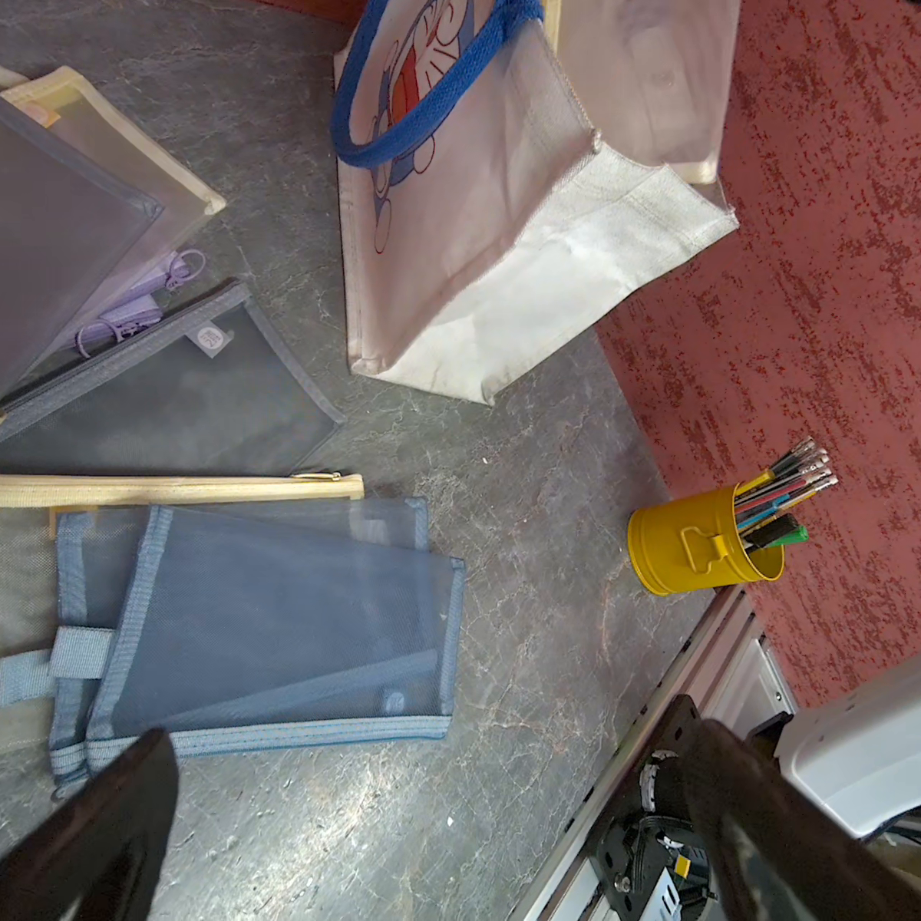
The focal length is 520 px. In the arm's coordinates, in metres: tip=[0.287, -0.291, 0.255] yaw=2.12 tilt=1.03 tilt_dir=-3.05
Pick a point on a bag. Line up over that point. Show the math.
Bag: at (508, 225)
Where the gripper would land: (175, 715)
Error right in the picture: about 0.100 m
Error up in the picture: about 0.239 m
Picture right, in the arm's axes = (cos(yaw), sin(yaw)) = (cos(2.12), sin(2.12)) = (-0.522, 0.853)
Picture up, in the arm's axes = (-sin(yaw), cos(yaw)) = (-0.853, -0.522)
Move = error right * picture right + error up * picture up = 0.100 * (-0.522, 0.853) + 0.239 * (-0.853, -0.522) = (-0.256, -0.039) m
Target = tip + move = (0.287, -0.291) + (-0.256, -0.039) = (0.031, -0.330) m
Length of the move = sqrt((-0.256)^2 + (-0.039)^2) = 0.259 m
Lined up already (within 0.02 m)? 0.259 >= 0.02, so no
